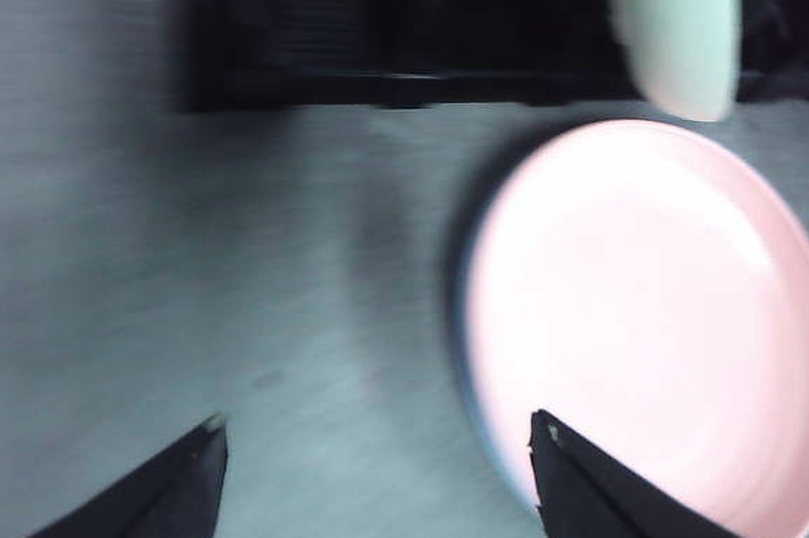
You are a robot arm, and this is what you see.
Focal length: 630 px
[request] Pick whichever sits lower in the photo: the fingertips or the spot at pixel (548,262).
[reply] The fingertips.
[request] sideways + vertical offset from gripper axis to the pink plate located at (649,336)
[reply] Right 12.9 cm and down 6.2 cm.
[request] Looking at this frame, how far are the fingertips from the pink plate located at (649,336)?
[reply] 22.4 cm.
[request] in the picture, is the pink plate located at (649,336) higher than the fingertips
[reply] Yes.
